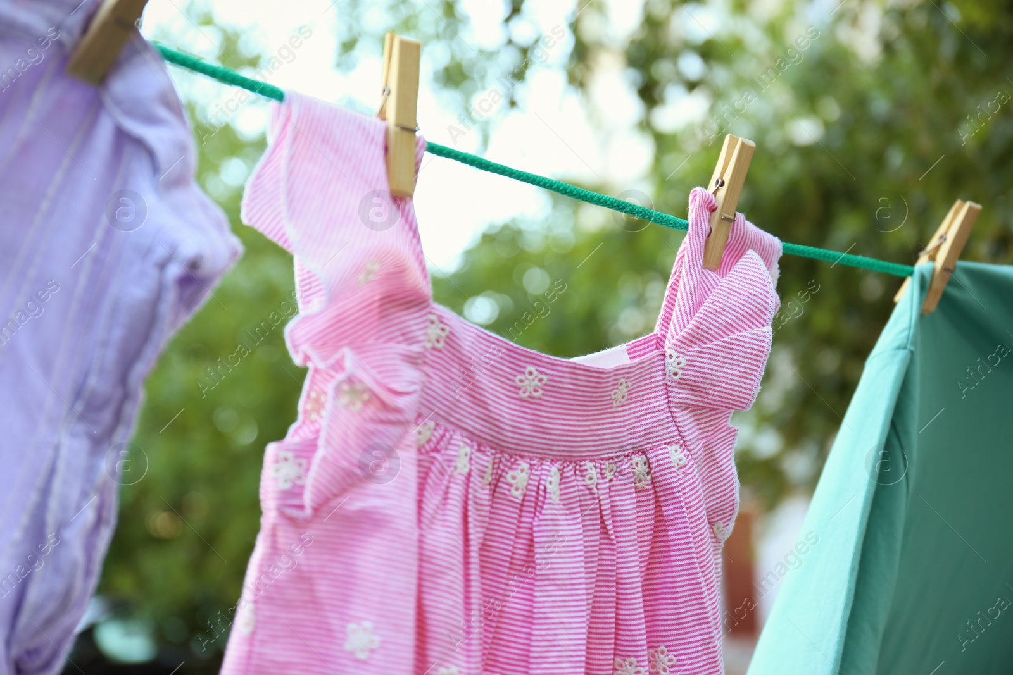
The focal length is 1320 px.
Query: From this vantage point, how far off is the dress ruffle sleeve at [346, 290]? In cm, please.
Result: 55.5 cm from the camera.
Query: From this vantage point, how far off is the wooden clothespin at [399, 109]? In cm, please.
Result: 58.8 cm from the camera.
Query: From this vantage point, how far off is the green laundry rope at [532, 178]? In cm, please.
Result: 64.0 cm from the camera.
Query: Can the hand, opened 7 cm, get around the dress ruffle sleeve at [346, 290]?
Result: yes
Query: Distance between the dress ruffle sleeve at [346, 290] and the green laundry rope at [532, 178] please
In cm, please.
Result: Somewhere around 13.0 cm.
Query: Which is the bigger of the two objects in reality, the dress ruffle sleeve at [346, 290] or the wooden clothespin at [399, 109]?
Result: my pick is the dress ruffle sleeve
